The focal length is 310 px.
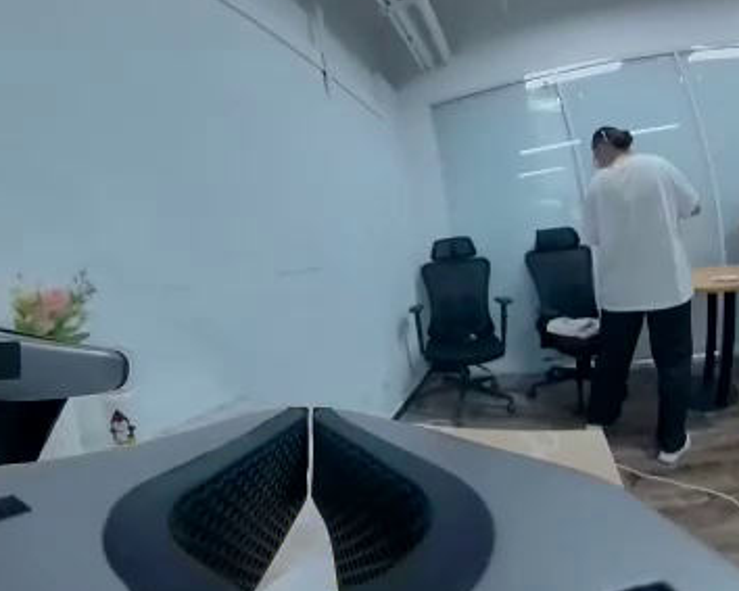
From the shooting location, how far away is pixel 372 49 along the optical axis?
7.382ft

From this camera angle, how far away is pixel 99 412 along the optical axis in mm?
450

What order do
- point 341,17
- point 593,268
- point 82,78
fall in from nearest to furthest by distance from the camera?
point 82,78, point 341,17, point 593,268

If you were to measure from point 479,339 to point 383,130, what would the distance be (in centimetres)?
168.1

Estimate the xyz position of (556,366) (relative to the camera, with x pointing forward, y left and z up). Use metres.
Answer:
(2.311, -1.428, -0.558)

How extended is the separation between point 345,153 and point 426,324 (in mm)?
1445

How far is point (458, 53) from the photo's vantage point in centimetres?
236.9

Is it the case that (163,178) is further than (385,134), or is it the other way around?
(385,134)

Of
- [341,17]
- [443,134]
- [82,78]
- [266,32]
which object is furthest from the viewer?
[443,134]

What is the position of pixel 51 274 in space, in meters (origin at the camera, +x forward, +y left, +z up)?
(0.451, 0.640, 0.023)

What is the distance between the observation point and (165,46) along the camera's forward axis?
25.93 inches

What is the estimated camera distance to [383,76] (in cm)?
240.7

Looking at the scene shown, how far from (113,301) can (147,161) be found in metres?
0.376

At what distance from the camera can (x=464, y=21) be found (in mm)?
2271

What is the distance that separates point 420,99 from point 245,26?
201.6 cm

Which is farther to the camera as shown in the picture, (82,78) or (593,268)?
(593,268)

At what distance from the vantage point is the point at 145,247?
2.158 feet

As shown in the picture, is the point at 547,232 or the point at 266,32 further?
the point at 547,232

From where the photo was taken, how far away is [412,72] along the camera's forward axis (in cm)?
255.4

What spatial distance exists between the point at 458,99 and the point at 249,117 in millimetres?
2210

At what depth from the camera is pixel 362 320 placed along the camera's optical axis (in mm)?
1685

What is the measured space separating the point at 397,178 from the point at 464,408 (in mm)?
1740

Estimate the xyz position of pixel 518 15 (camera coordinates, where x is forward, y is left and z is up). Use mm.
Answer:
(2084, -1425, 2375)
